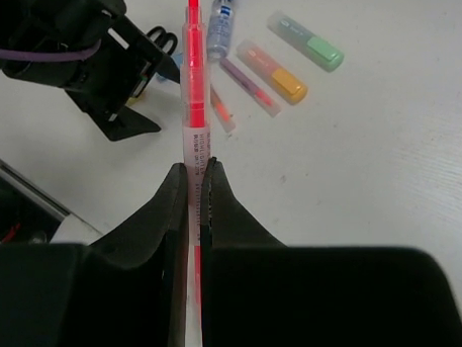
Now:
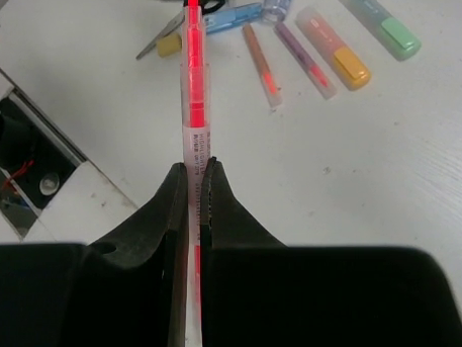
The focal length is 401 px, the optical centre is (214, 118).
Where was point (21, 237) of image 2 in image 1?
hidden
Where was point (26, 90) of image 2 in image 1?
[7, 160]
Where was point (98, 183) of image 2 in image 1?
[83, 233]
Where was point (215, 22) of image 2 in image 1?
hidden
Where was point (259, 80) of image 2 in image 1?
[213, 111]
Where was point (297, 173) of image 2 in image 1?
[258, 186]
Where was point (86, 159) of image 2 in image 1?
[69, 212]
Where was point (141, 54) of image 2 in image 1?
hidden
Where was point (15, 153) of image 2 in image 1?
[2, 219]
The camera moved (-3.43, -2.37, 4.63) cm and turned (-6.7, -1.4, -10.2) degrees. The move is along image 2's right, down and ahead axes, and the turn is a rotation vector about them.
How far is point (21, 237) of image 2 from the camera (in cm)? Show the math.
Match in image 1: hidden, so can't triangulate
Depth ~ 50.4 cm
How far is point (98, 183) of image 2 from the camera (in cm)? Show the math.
Match in image 1: (83, 233)
Lens distortion: small
Without the rotation = (83, 233) rotated by (6.7, 1.4, 10.2) degrees = (83, 160)
Parallax in y = 160 - 183 = -23 px
Pixels from centre = 160 - 118 = 42 px
Depth = (focal length * move down - pixels from centre * move ahead) / parallax = (401 * (-2.37) - 42 * 4.63) / (-23) = (-950.37 - 194.46) / (-23) = -1144.83 / (-23) = 49.8 cm
